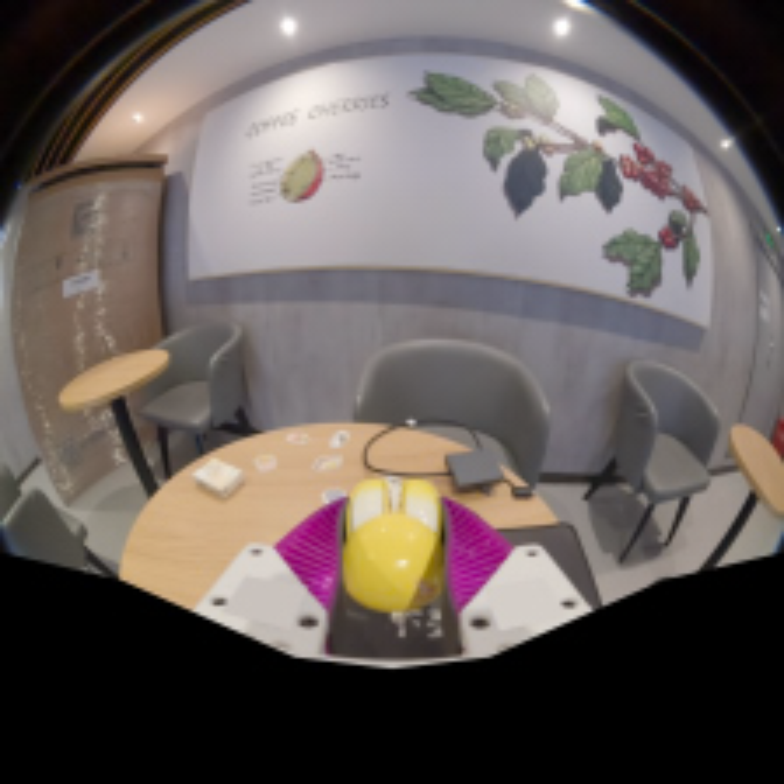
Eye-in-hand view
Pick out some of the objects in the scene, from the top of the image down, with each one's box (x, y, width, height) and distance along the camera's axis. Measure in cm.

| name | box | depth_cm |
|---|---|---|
| gray chair | [140, 322, 119, 154] | 148.1 |
| gray chair | [354, 340, 196, 146] | 112.3 |
| round wooden table | [119, 424, 437, 185] | 25.8 |
| black external drive | [444, 452, 60, 38] | 37.7 |
| white tissue pack | [192, 458, 53, 39] | 35.7 |

